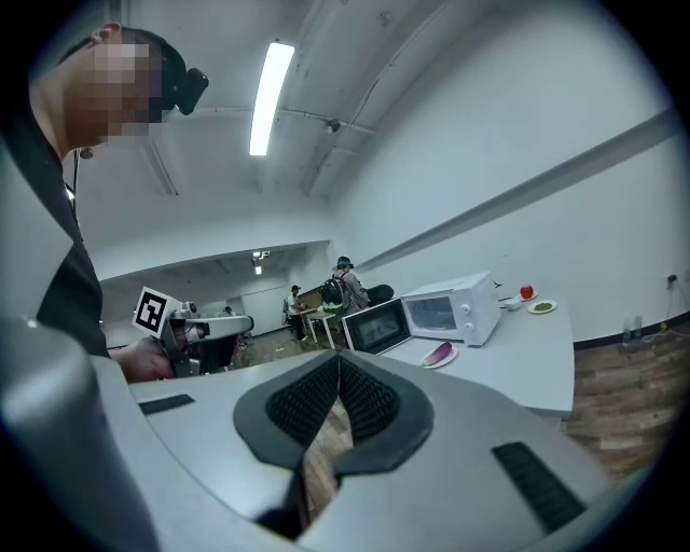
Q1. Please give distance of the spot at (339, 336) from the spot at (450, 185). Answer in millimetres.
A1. ~3730 mm

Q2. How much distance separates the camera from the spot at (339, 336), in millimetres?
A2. The spot at (339, 336) sits about 3888 mm away.

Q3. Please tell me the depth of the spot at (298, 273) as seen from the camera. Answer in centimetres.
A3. 530.4 cm, roughly.

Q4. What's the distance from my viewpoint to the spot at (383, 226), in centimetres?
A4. The depth is 224.0 cm.

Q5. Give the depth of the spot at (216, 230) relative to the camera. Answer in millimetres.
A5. Around 2329 mm.

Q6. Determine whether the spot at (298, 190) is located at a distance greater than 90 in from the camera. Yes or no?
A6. Yes.

